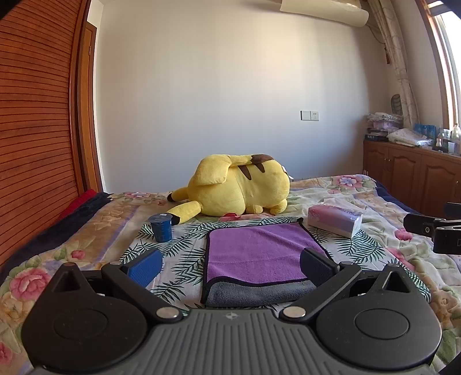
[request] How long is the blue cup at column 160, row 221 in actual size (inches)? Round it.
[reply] 3
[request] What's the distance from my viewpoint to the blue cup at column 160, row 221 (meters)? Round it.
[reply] 0.55
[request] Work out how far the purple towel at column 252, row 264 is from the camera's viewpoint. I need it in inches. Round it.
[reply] 18
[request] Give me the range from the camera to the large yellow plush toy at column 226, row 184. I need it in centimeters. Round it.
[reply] 75
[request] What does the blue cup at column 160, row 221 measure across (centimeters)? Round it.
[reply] 5
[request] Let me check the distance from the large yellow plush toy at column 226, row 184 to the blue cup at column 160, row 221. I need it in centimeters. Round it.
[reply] 29
